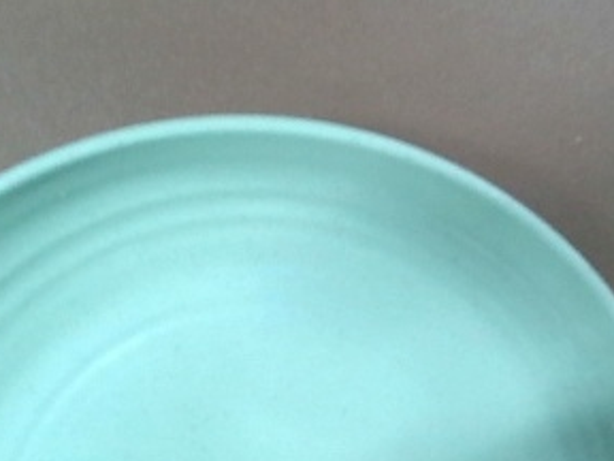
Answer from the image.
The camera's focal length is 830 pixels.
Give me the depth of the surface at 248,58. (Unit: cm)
19.5 cm.
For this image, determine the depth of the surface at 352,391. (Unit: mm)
187 mm.
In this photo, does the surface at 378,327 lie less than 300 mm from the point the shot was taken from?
Yes.
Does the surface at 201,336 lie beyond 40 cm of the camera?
No.
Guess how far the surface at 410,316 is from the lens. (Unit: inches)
7.3 in.
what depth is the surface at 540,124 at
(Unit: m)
0.195 m.
